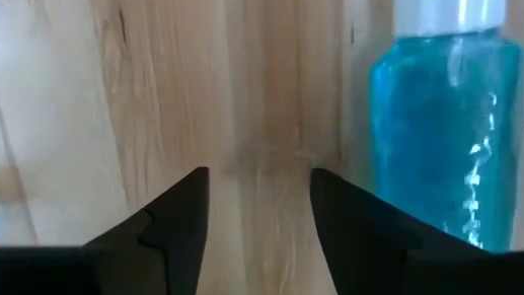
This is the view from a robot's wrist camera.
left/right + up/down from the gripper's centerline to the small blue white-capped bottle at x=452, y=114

Right by 48 millimetres / up by 28 millimetres.

